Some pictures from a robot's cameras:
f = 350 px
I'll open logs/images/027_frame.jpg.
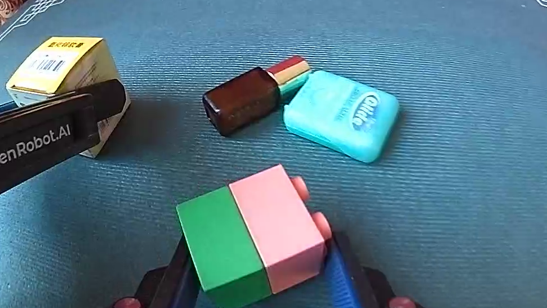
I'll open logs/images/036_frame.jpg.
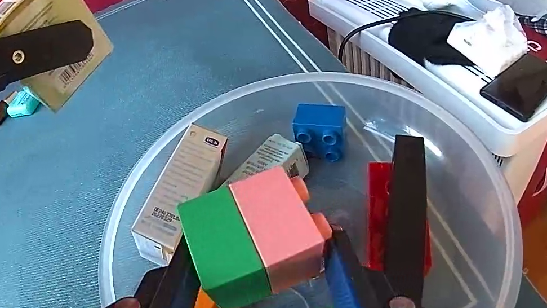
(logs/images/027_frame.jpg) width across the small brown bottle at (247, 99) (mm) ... 25
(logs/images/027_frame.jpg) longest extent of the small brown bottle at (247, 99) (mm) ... 60
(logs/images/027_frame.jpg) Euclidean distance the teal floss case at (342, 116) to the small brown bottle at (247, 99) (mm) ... 47
